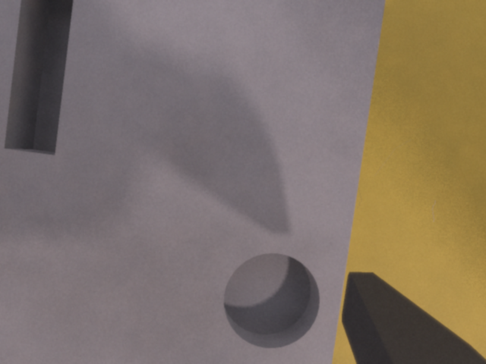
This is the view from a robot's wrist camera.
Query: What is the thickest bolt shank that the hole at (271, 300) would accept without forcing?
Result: 2.8 cm
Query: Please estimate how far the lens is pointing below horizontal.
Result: 84 degrees
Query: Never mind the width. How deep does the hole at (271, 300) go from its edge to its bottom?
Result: 1.2 cm
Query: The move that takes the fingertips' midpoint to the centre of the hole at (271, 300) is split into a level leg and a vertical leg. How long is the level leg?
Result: 3.7 cm
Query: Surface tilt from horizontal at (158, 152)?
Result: 0 degrees
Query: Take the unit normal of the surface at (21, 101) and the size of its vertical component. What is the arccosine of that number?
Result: 90 degrees
